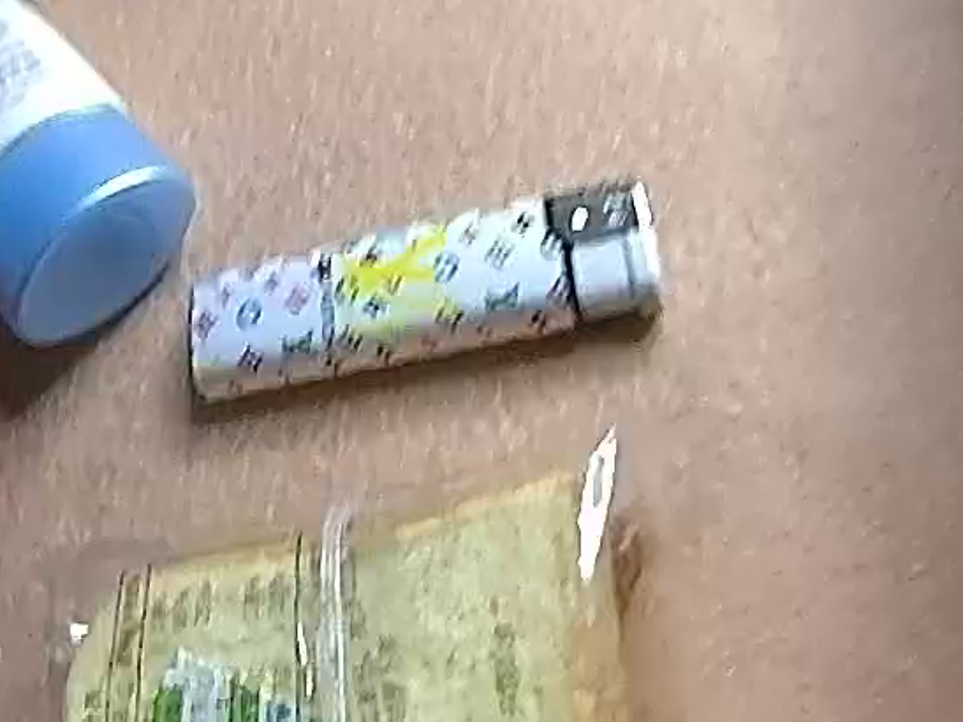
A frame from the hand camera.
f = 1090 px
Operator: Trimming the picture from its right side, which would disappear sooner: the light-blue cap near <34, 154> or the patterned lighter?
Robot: the patterned lighter
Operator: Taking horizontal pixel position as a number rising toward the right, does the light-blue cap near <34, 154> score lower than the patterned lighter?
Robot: yes
